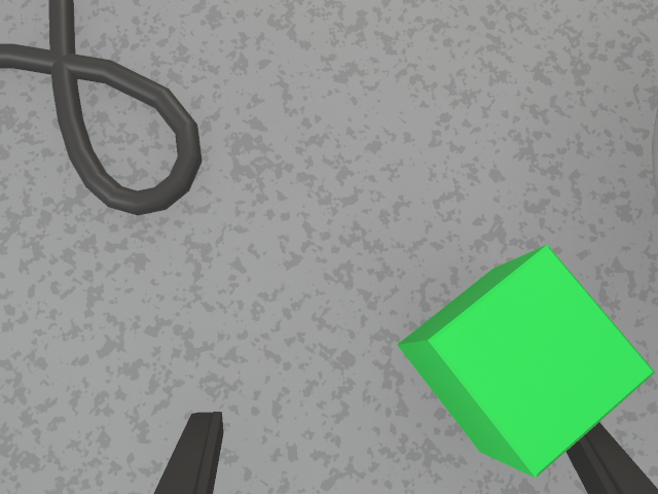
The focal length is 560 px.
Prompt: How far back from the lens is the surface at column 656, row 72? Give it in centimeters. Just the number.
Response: 17.6

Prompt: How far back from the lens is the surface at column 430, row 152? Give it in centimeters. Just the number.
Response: 16.5

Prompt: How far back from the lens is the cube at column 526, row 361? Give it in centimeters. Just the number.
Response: 12.0

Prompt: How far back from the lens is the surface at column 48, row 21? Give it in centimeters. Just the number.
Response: 16.4

